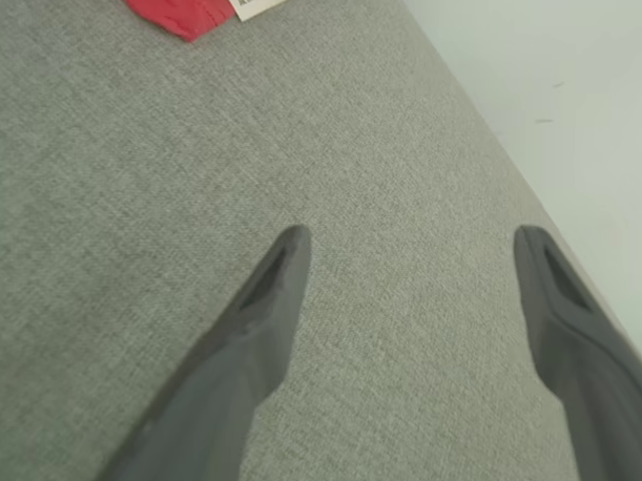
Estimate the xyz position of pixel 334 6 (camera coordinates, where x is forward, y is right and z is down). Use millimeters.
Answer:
(253, 5, -119)

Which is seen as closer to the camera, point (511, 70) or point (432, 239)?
point (432, 239)

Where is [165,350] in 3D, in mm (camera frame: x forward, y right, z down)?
(144, -40, 28)

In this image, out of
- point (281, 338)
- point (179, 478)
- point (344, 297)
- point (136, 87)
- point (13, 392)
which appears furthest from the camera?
point (344, 297)

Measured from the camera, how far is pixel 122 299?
140 mm

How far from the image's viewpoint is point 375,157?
230 mm

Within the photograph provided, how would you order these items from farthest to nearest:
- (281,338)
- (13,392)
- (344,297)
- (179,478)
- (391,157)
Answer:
(391,157)
(344,297)
(13,392)
(281,338)
(179,478)

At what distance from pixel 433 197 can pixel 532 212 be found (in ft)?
0.527

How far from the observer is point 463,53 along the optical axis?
20.97 inches

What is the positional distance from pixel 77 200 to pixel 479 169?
0.240 meters

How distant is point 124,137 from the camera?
151 mm

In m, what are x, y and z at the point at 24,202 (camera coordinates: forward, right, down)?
(0.131, -0.070, -0.010)

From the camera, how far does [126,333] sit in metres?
0.139

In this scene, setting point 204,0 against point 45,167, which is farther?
point 204,0

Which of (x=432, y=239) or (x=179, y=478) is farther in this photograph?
(x=432, y=239)

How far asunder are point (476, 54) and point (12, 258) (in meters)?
0.511

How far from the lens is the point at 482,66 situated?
1.760ft

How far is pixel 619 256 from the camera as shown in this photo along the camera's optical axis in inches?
25.17

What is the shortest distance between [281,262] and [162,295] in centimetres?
6.1

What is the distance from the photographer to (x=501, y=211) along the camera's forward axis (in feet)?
1.046

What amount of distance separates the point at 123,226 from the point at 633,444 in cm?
12.7

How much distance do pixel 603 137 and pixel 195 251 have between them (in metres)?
0.538

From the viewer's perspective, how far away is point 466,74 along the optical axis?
1.798 ft
